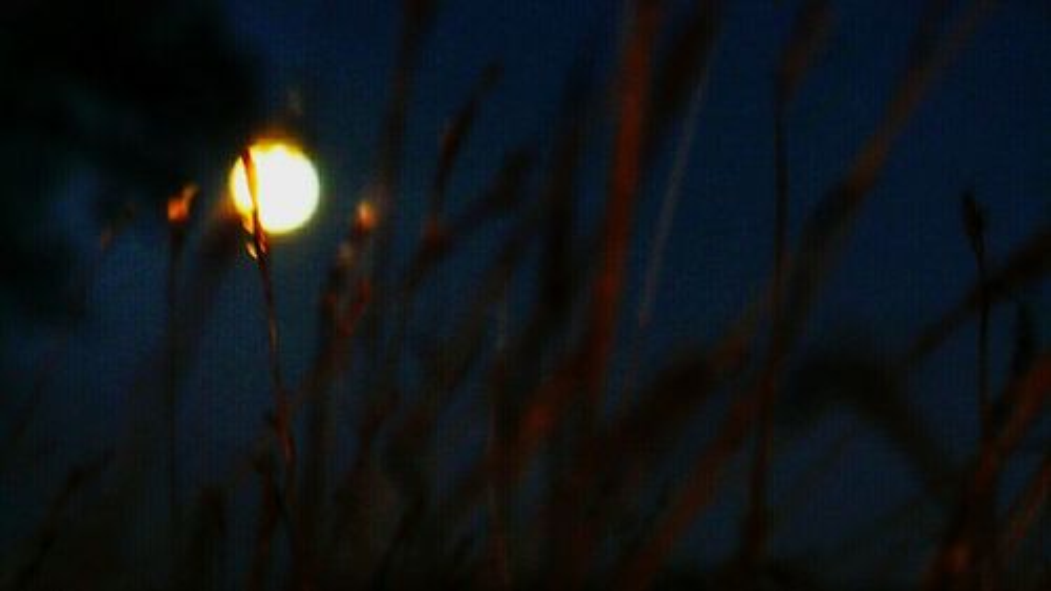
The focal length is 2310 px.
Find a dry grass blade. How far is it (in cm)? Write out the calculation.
Location: (982, 301)
Edge pixels: (970, 192), (986, 436)
Size in pixels = √((986 - 970)² + (436 - 192)²) = 245 px
True size ≈ 16.0 cm
Depth = focal length · true size / size in pixels = 2310 · 16.0 / 245 = 150.9 cm
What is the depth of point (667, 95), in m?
1.418
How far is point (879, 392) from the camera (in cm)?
148.9
